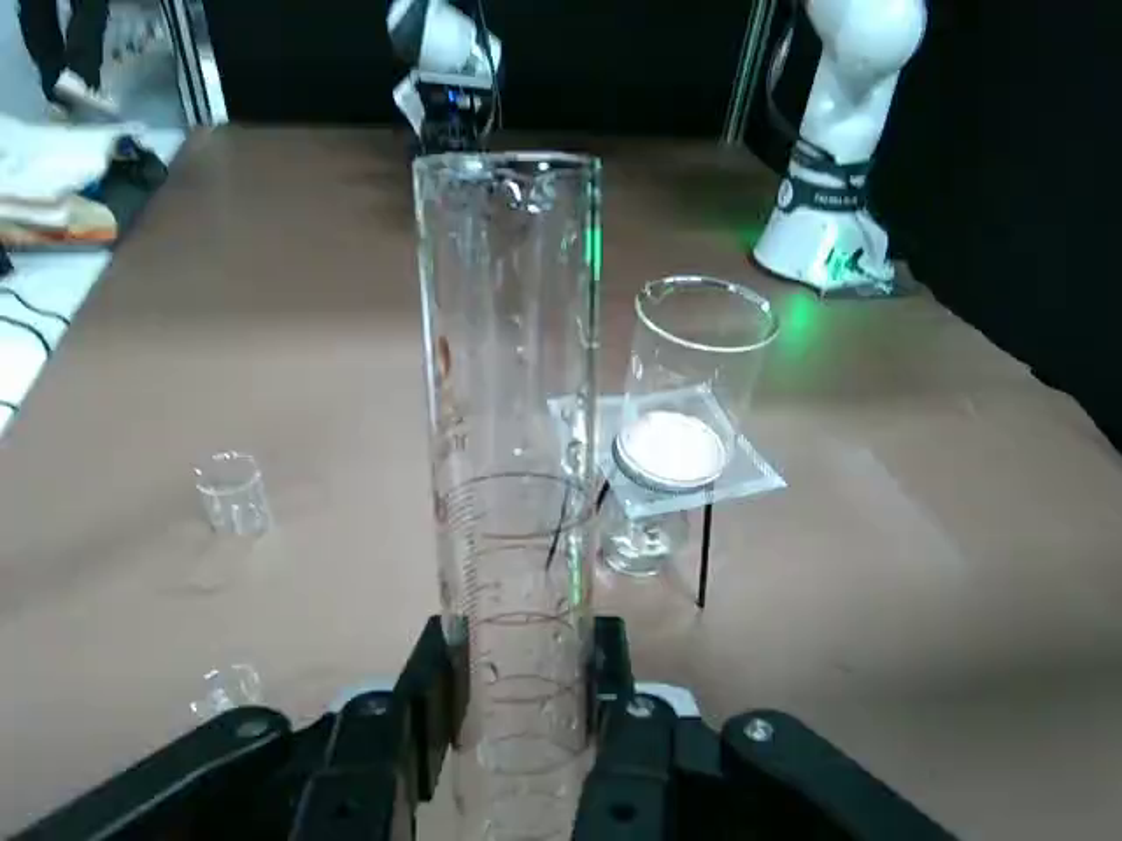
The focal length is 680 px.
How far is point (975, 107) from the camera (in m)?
0.94
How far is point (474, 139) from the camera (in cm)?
89.1
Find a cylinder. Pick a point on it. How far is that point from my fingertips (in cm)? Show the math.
Where the fingertips would meet: at (528, 650), depth ≈ 15.6 cm
Cylinder: at (509, 223), depth ≈ 10.7 cm
Ahead = object depth - fingertip depth = 10.7 - 15.6 = -4.9 cm
Right of the fingertips ≈ 0.0 cm
Down from the fingertips ≈ -8.3 cm
Straight-line distance = √(ahead² + right² + down²) = √((-4.9)² + 0.0² + (-8.3)²) = 9.6 cm
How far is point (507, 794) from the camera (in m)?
0.14
